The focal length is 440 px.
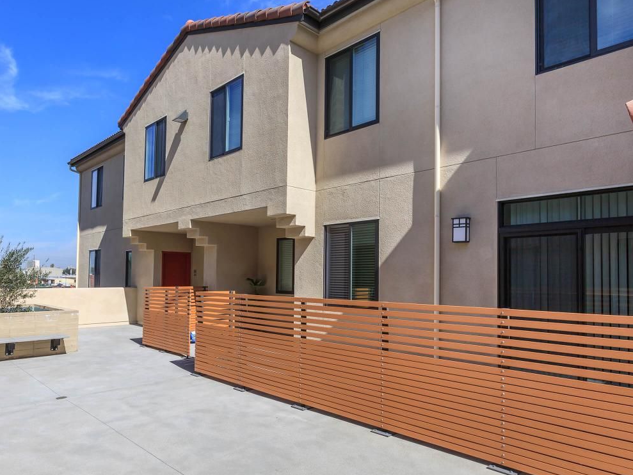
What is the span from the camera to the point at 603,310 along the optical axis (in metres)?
5.25

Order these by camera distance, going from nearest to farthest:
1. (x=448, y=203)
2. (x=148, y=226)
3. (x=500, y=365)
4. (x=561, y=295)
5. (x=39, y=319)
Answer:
(x=500, y=365), (x=561, y=295), (x=448, y=203), (x=39, y=319), (x=148, y=226)

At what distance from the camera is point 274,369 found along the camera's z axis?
677cm

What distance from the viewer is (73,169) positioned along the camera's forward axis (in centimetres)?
1964

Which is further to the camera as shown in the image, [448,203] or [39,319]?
[39,319]

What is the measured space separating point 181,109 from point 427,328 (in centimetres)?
900

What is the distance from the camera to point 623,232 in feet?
17.0

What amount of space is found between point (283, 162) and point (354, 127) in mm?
1416

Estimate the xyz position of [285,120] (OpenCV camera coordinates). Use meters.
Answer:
(-0.59, -2.18, 8.27)

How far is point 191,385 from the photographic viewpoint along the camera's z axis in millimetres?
7474

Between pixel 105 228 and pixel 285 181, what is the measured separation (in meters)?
12.0

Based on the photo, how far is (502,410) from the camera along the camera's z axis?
434cm

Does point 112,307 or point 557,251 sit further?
point 112,307

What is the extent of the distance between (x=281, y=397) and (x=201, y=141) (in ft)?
21.3

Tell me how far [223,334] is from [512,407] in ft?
16.1

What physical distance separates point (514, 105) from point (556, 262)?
2121mm

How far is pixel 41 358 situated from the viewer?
31.8ft

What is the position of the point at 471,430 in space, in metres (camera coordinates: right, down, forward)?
(1.55, 1.95, 4.56)

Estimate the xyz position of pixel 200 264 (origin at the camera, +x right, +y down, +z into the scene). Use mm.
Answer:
(-3965, 900, 14882)

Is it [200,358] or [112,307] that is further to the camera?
[112,307]

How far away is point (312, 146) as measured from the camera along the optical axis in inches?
337

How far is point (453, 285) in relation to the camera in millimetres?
6430

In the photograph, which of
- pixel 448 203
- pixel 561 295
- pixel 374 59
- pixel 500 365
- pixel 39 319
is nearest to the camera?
pixel 500 365
